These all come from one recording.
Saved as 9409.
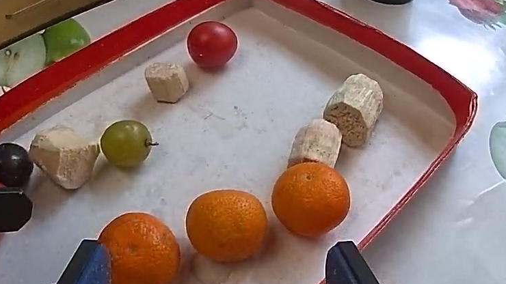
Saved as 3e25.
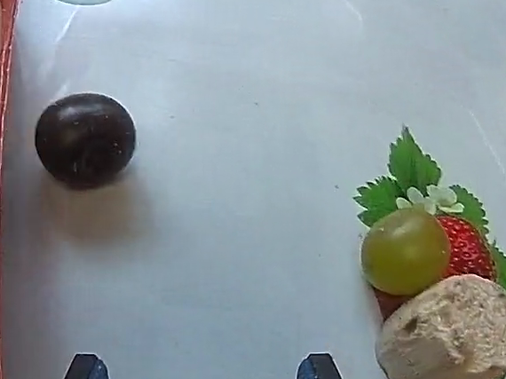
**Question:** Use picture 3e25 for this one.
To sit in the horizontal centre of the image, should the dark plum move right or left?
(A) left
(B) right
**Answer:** B

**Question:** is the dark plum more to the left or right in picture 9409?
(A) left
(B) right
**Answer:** A

